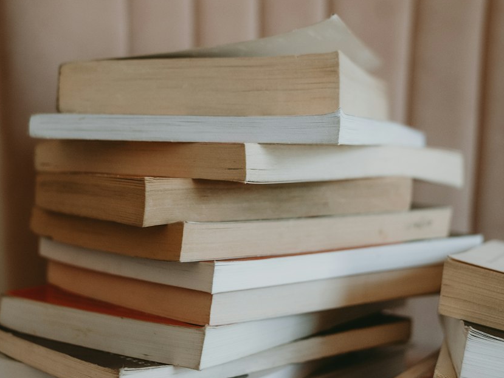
(1) Ignoring perspective, which is bigger, the cream colored book @ (261, 268) or the top book in stack @ (234, 95)? Reply in plain English.
Solution: Looks like the cream colored book.
(2) Let me know the depth of the stack of books @ (216, 248). Reply in plain English.
Solution: The stack of books @ (216, 248) sits about 19.4 inches away.
(3) How far does the camera sit from the top book in stack @ (234, 95)? Reply in plain English.
Solution: Depth: 20.0 inches.
(4) how far is it the top book in stack @ (234, 95) to the stack of books @ (216, 248)
Reply in plain English.
Solution: ~3.2 inches
